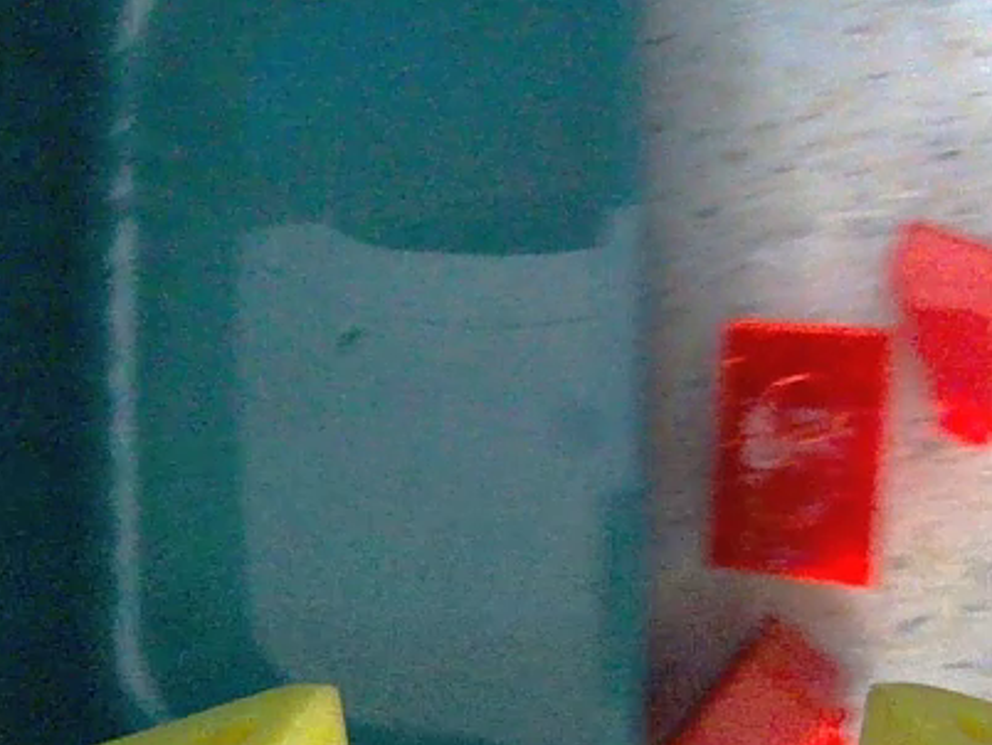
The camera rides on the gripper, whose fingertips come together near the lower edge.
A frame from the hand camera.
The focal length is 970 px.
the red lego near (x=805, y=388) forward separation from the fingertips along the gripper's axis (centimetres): 9
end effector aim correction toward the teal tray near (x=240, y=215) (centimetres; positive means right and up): -9, 0
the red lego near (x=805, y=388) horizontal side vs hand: right
